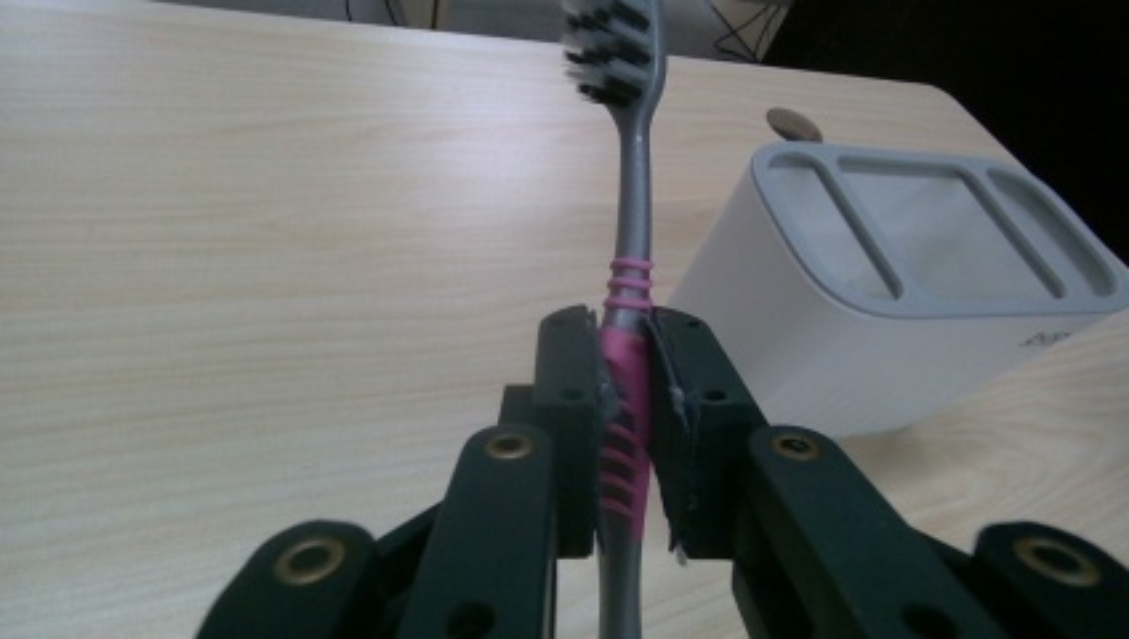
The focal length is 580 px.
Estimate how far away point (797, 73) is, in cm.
50.8
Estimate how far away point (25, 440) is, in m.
0.188
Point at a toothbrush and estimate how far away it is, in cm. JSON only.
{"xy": [629, 267], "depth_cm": 10.5}
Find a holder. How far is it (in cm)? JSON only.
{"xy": [880, 331], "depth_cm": 17.4}
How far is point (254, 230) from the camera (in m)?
0.259
